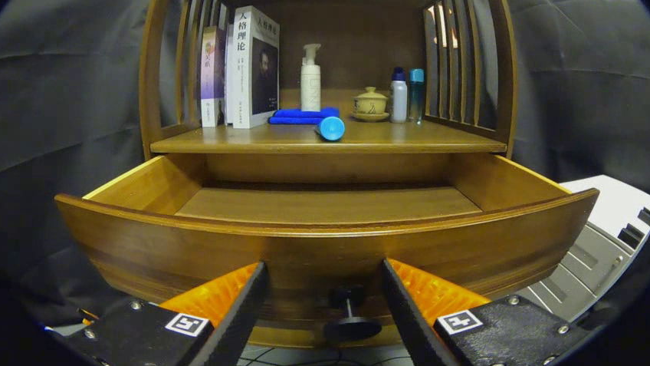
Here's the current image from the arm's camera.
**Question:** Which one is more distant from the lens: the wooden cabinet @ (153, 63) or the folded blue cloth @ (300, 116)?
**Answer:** The folded blue cloth.

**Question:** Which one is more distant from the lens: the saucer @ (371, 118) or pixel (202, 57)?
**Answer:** The saucer @ (371, 118).

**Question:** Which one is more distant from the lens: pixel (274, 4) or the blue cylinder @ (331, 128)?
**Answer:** Pixel (274, 4).

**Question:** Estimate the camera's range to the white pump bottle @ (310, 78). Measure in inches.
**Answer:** 19.8 inches.

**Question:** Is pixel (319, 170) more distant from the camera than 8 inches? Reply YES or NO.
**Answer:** YES.

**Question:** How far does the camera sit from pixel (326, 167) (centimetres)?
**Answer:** 47.4 centimetres.

